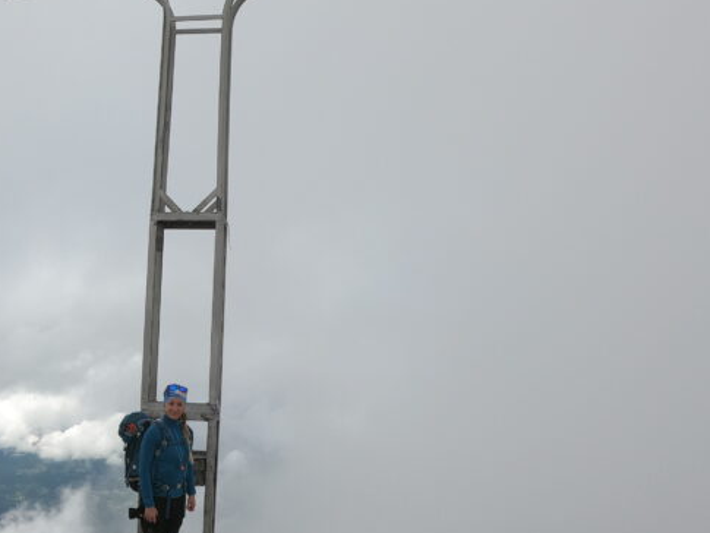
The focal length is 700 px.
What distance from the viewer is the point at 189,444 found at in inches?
368

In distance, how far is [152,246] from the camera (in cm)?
1035

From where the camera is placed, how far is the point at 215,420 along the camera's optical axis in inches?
386

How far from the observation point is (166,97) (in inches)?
436

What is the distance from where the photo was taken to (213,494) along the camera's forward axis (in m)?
9.81

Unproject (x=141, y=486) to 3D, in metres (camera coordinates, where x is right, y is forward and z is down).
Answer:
(-2.87, 8.70, 2.96)

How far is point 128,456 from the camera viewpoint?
900 centimetres

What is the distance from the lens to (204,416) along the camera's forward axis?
9.69m

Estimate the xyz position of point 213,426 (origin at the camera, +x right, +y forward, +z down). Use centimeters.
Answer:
(-213, 982, 238)

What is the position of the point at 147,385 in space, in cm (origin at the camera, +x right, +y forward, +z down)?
(-313, 985, 180)

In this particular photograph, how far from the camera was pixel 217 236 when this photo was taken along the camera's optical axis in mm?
10425

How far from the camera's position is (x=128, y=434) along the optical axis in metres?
9.06
